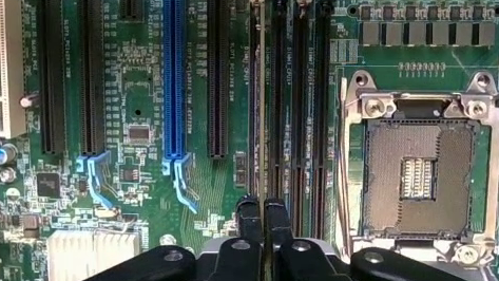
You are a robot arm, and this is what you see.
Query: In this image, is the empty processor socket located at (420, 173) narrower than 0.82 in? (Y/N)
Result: N.
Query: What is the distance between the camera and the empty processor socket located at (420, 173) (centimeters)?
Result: 19.7 cm.
